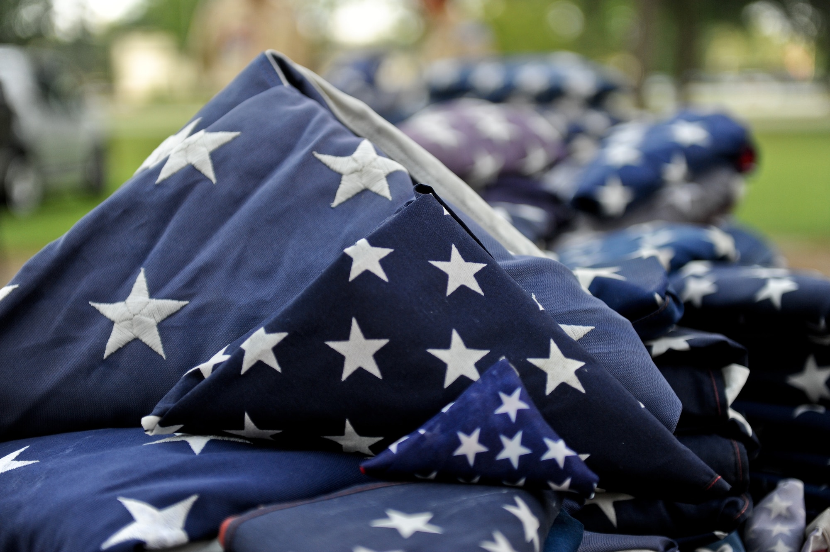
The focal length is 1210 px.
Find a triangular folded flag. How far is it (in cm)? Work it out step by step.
Location: (487, 443)
Edge pixels: (364, 463), (578, 456)
Size in the image = √((578 − 364)² + (463 − 456)²) = 214 px
Physical size ≈ 14.5 cm
Depth = focal length × physical size ÷ size in the image = 1210 × 14.5 ÷ 214 = 82.0 cm
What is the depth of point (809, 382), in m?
1.106
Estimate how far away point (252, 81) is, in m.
1.098
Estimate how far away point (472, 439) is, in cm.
81.5
